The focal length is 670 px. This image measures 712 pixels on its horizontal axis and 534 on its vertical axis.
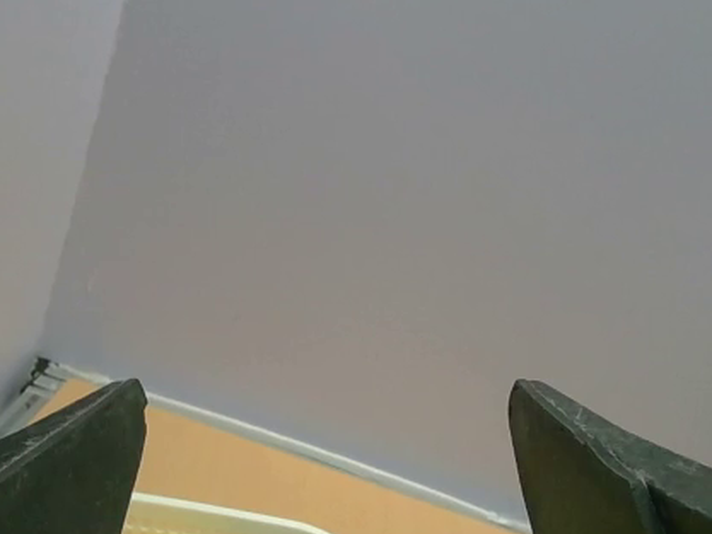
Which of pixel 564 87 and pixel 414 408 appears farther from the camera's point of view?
pixel 414 408

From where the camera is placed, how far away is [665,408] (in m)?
0.81

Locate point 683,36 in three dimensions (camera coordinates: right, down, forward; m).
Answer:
(0.325, -0.227, 0.677)

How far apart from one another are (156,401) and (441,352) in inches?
13.84

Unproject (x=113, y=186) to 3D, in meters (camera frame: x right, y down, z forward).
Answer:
(-0.272, -0.089, 0.754)

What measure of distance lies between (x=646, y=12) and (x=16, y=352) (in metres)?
0.75

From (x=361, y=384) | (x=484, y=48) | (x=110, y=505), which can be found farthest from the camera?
(x=361, y=384)

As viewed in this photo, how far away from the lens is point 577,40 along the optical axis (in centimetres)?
68.3

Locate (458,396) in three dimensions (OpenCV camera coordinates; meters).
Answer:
(0.127, 0.162, 0.820)

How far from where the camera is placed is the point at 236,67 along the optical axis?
2.323 ft

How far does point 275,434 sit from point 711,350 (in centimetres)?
53.8

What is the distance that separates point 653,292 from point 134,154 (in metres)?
0.61

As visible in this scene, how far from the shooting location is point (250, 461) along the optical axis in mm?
754

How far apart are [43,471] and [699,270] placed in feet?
2.59

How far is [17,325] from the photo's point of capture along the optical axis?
0.71 metres

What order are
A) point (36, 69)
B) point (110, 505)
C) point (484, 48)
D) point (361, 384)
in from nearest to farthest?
point (110, 505) < point (36, 69) < point (484, 48) < point (361, 384)

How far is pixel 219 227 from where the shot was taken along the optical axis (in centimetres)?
76.5

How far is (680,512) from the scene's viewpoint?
0.07m

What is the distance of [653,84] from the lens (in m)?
0.69

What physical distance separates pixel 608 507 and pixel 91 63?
0.69 meters

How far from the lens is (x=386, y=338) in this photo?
800 mm

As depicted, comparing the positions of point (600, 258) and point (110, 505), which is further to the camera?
point (600, 258)

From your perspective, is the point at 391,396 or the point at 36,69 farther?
the point at 391,396
